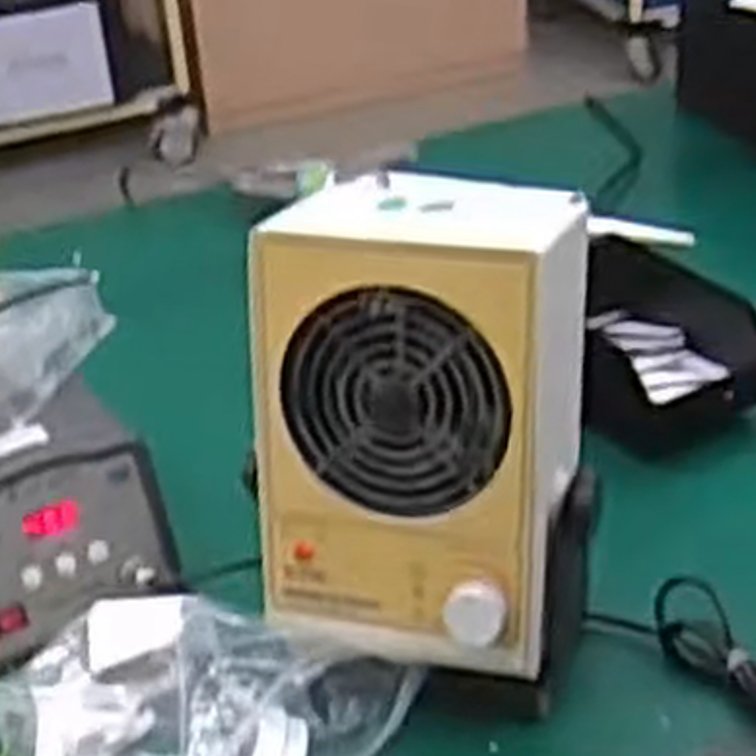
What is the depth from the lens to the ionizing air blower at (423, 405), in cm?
78.0
